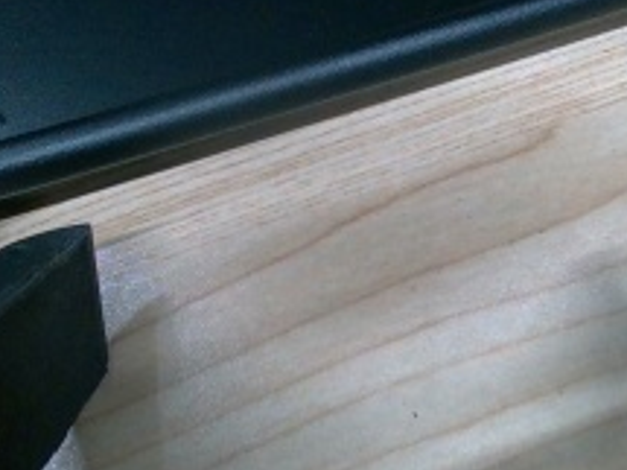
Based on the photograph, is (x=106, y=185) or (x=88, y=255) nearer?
(x=88, y=255)

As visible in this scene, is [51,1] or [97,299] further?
[51,1]

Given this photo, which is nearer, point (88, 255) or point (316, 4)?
point (88, 255)

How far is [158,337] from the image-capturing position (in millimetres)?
107

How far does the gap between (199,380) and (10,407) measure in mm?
40

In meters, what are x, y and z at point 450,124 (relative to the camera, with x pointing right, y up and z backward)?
(0.027, 0.022, -0.125)

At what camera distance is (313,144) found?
4.86 inches

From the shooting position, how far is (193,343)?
11.0 cm

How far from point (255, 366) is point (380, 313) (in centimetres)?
2.3

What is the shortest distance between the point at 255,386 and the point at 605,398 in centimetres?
5.8

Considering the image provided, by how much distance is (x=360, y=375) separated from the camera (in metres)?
0.107

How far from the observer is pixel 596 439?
0.333 ft

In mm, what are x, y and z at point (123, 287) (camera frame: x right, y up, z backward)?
(-33, -9, -110)

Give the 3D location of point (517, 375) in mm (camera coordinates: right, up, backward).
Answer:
(34, -23, -106)

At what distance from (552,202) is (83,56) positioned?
95 mm

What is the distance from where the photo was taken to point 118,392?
97mm

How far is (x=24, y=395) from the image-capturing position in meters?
0.072

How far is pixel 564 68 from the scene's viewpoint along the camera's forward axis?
5.09 inches

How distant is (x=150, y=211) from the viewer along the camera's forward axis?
4.69 inches

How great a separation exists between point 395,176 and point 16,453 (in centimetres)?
7.8

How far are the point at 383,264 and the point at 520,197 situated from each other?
29mm
